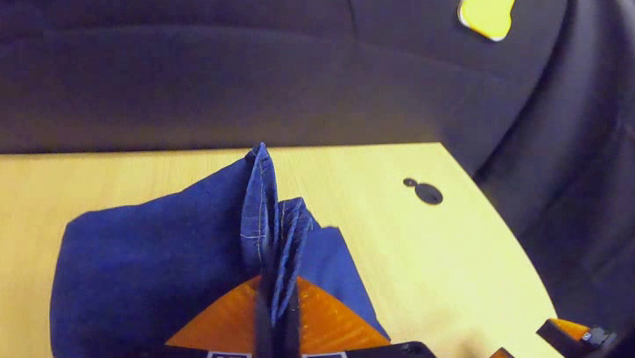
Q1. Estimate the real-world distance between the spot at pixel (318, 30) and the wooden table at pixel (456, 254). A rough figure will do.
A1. Roughly 42 cm.

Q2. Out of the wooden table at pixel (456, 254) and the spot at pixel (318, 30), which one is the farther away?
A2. The wooden table at pixel (456, 254), by depth.

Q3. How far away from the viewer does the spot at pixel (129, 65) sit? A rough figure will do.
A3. Estimated at 22 cm.

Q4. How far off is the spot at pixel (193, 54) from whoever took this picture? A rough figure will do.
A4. Maybe 24 cm.

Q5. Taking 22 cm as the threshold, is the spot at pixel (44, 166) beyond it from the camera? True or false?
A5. true

